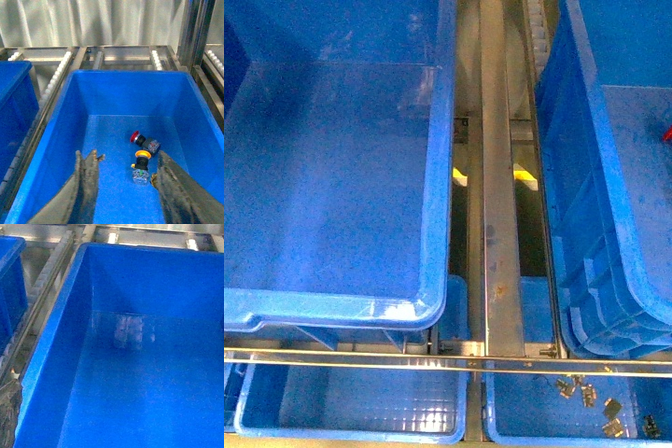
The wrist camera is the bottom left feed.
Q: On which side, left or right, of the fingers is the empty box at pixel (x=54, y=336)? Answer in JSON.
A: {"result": "left"}
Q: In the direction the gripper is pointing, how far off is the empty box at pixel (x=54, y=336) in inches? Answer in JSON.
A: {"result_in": 10}
